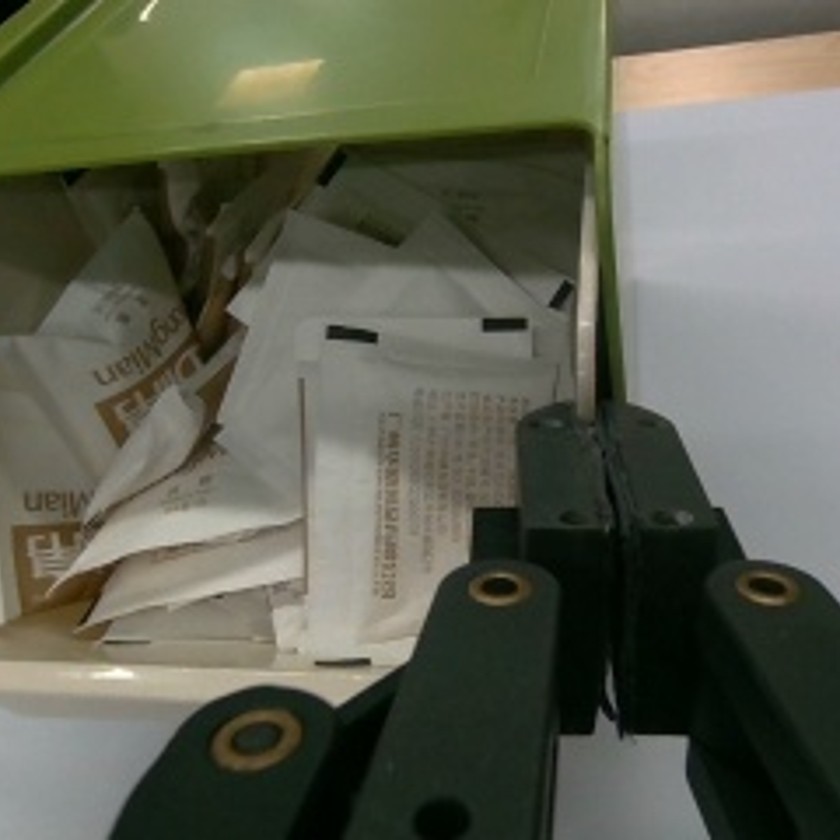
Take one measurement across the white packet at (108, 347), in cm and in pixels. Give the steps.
True size ≈ 3.6 cm
Endpoints: (43, 405), (172, 292)
Size in pixels = √((172 − 43)² + (405 − 292)²) = 171 px
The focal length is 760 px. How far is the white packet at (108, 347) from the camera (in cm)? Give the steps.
Depth = focal length × true size ÷ size in pixels = 760 × 3.6 ÷ 171 = 16.0 cm
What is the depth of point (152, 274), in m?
0.172
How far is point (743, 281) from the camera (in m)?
0.268
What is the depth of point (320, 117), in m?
0.119
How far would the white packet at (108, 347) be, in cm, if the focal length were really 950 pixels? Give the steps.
Depth = focal length × true size ÷ size in pixels = 950 × 3.6 ÷ 171 = 20.0 cm
